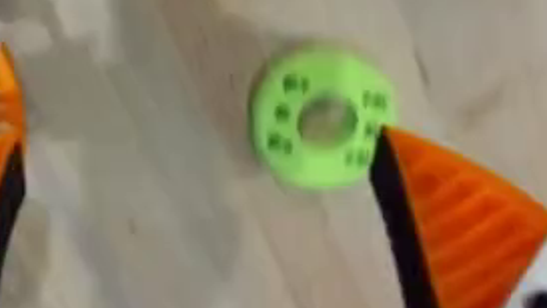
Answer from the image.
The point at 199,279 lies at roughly 49.0 cm from the camera.
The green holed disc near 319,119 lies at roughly 47.1 cm from the camera.
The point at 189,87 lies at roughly 44.9 cm from the camera.
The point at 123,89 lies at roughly 44.0 cm from the camera.
